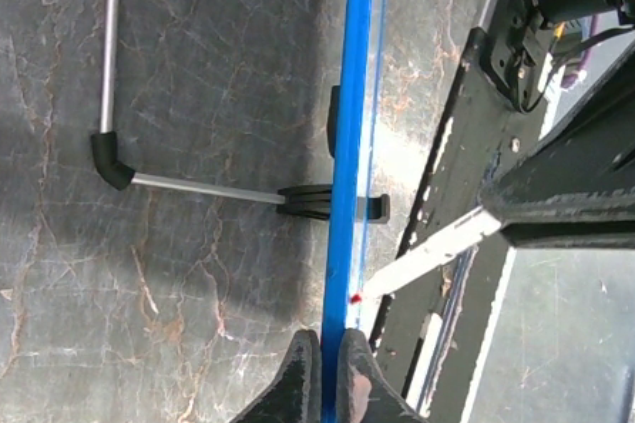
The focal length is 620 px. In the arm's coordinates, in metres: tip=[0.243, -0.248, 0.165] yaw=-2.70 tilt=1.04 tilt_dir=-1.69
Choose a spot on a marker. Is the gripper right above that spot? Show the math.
Marker: pixel (464, 232)
Where the gripper would land: (88, 296)
Error right in the picture ≈ 0.066 m
Error up in the picture ≈ 0.026 m
Picture right, in the arm's axes = (cos(yaw), sin(yaw)) = (cos(-2.70), sin(-2.70)) = (-0.904, -0.427)
Picture up, in the arm's axes = (-sin(yaw), cos(yaw)) = (0.427, -0.904)
Move = error right * picture right + error up * picture up = 0.066 * (-0.904, -0.427) + 0.026 * (0.427, -0.904) = (-0.049, -0.052) m
Target = tip + move = (0.243, -0.248) + (-0.049, -0.052) = (0.194, -0.300) m
Distance to move = sqrt((-0.049)^2 + (-0.052)^2) = 0.071 m
Lined up (within 0.02 m)? 0.071 >= 0.02, so no
